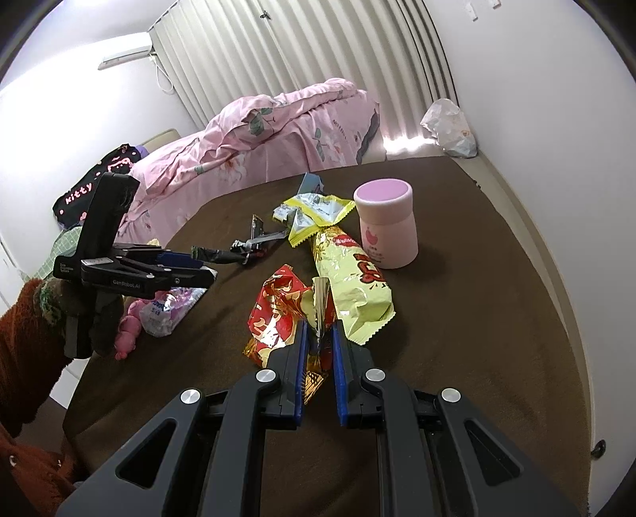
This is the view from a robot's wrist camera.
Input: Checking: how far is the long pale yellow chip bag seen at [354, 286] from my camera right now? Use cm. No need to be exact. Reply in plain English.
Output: The camera is separated from the long pale yellow chip bag seen at [354, 286] by 17 cm.
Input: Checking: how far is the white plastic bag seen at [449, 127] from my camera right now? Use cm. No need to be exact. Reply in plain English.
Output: The camera is separated from the white plastic bag seen at [449, 127] by 130 cm.
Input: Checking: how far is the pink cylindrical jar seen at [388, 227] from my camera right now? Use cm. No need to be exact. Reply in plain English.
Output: The camera is separated from the pink cylindrical jar seen at [388, 227] by 19 cm.
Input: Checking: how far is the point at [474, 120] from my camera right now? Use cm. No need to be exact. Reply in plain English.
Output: The camera is separated from the point at [474, 120] by 121 cm.
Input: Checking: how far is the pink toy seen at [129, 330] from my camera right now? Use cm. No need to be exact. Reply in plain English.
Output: The camera is separated from the pink toy seen at [129, 330] by 22 cm.
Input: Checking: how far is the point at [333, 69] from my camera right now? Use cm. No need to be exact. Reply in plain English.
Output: The camera is separated from the point at [333, 69] by 165 cm.
